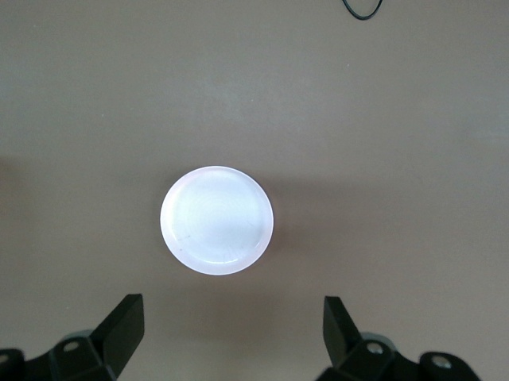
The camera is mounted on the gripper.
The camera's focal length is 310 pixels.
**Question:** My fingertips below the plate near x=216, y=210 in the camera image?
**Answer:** Yes.

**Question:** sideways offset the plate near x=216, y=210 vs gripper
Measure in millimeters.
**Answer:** Left 52 millimeters.

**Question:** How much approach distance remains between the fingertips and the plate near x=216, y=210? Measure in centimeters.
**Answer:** Approx. 35.4 centimeters.

